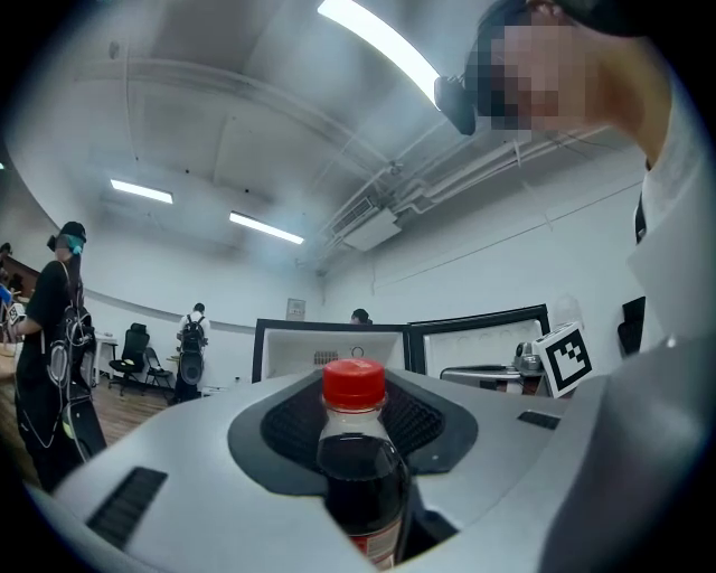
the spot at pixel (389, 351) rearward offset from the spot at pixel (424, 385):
43.9 centimeters
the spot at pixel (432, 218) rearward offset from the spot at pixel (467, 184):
84.5 centimeters
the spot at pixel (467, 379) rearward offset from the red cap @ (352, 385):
10.5 centimeters
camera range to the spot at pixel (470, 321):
39.3 centimeters
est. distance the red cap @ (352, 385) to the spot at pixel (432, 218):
281.2 centimeters
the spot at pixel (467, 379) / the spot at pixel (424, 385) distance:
16.8 centimeters
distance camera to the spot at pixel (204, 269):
272.6 centimeters
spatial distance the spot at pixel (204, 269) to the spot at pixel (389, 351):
393.5 centimeters
